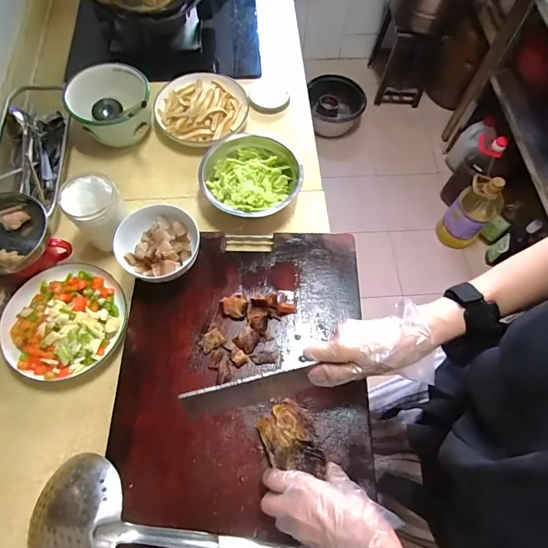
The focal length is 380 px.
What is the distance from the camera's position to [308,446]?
1.538 ft

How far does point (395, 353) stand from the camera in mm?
394

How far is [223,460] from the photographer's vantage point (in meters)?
0.48

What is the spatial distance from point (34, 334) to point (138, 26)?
637mm

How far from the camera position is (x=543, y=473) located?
0.23 meters

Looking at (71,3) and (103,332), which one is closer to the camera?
(103,332)

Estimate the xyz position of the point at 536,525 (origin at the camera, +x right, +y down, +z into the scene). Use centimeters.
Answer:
(15.7, 15.1, 22.3)

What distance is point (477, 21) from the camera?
1.40m

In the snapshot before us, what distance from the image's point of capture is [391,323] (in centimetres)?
42.8

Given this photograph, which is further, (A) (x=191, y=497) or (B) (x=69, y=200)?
(B) (x=69, y=200)

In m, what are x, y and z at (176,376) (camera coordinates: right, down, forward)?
(-0.138, 0.145, 0.530)

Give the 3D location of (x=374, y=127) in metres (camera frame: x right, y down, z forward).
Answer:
(0.466, -0.683, 1.773)

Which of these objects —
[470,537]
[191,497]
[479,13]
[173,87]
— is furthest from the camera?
[479,13]

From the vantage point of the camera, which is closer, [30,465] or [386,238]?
[30,465]

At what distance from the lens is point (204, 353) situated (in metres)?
0.54

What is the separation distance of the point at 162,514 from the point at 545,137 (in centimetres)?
139.3

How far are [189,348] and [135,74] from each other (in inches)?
20.08

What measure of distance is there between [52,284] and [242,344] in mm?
317

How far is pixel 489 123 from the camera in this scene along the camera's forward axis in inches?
58.80

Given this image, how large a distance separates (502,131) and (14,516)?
182.9cm

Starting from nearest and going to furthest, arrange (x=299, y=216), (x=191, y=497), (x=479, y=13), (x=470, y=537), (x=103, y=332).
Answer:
(x=470, y=537), (x=191, y=497), (x=103, y=332), (x=299, y=216), (x=479, y=13)

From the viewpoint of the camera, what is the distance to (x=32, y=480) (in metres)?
0.49

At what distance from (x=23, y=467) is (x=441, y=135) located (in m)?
1.87
